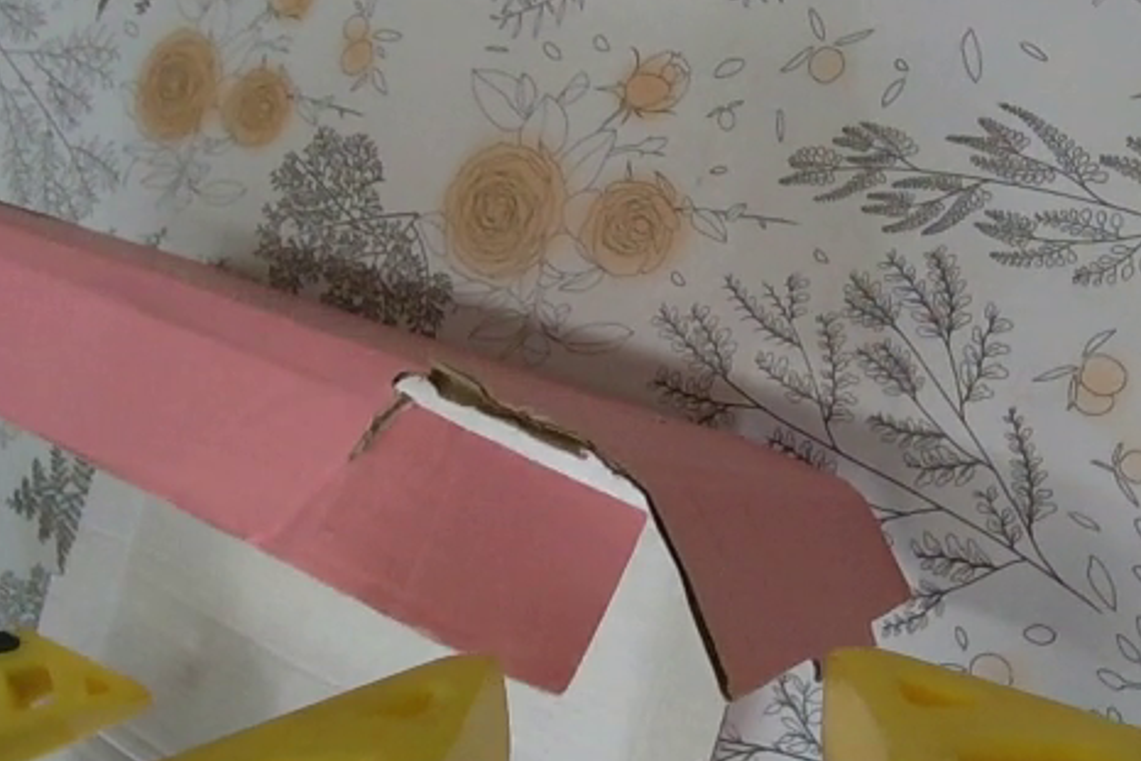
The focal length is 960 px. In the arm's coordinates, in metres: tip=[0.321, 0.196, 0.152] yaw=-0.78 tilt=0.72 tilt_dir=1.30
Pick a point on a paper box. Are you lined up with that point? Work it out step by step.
Paper box: pixel (583, 571)
Going straight down, the gripper lands at: (880, 591)
Error right in the picture ≈ -0.014 m
Error up in the picture ≈ 0.011 m
Picture right, in the arm's axes = (cos(yaw), sin(yaw)) = (cos(-0.78), sin(-0.78)) = (0.711, -0.703)
Picture up, in the arm's axes = (-sin(yaw), cos(yaw)) = (0.703, 0.711)
Move = error right × picture right + error up × picture up = -0.014 × (0.711, -0.703) + 0.011 × (0.703, 0.711) = (-0.002, 0.018) m
Goal = tip + move = (0.321, 0.196) + (-0.002, 0.018) = (0.319, 0.214) m
Length of the move = √((-0.002)² + 0.018²) = 0.018 m
Lined up (within 0.02 m)? 0.018 < 0.02, so yes
